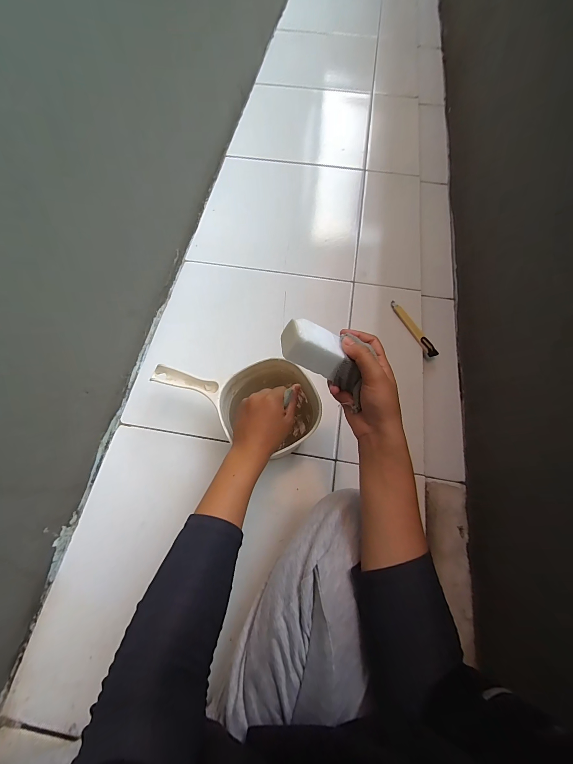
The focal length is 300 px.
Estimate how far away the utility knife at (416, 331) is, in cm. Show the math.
Edges: (392, 300), (433, 358)
True size parallel to the image plane ≈ 14.8 cm
Apparent size = √((433 - 392)² + (358 - 300)²) = 71 px
Depth = focal length · true size / apparent size = 300 · 14.8 / 71 = 62.5 cm
